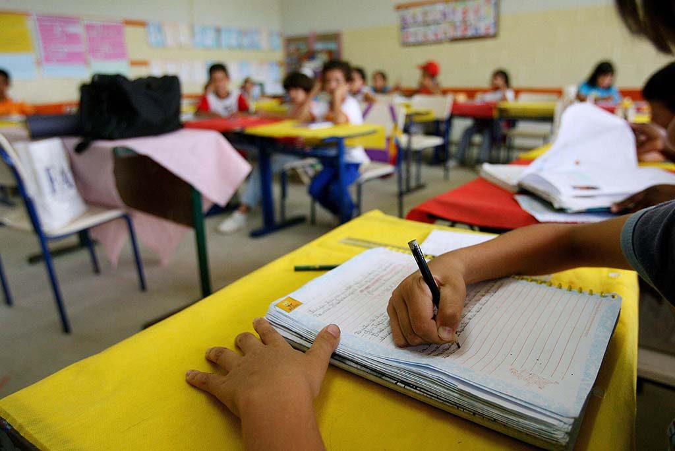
length of the black backpack located at column 127, row 107 ... 0.3 metres.
the yellow desk cover located at column 320, row 134 overall length ... 0.6 metres.
